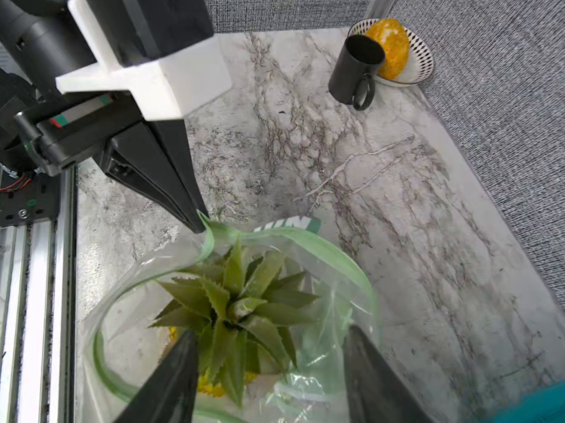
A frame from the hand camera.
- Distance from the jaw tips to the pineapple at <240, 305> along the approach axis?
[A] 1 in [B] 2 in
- B
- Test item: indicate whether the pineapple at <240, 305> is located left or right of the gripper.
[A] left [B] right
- A
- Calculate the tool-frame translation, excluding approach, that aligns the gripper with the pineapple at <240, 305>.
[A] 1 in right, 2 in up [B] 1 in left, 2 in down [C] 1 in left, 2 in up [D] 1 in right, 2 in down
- B
